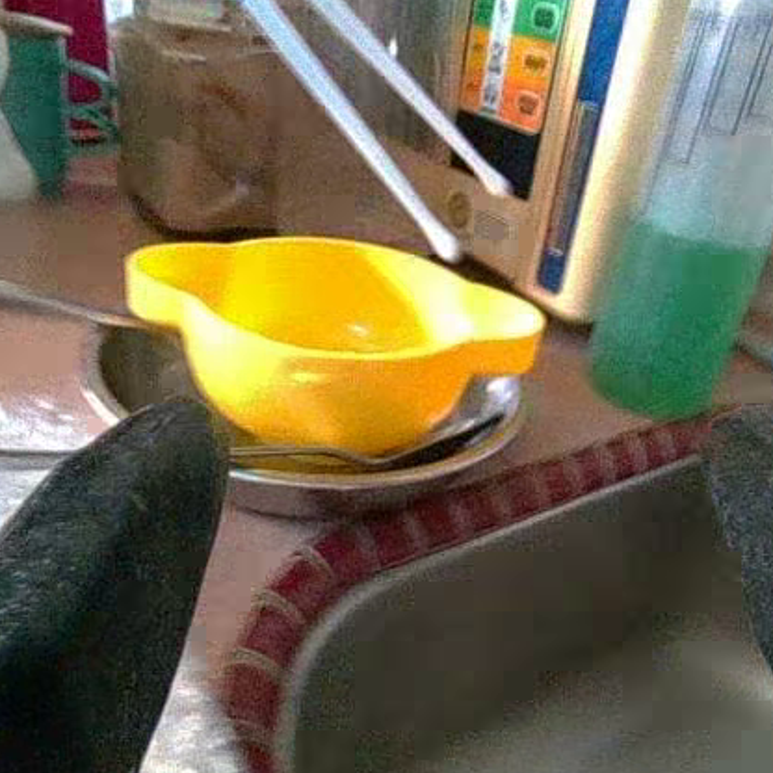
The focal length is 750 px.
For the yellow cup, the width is 13 cm.
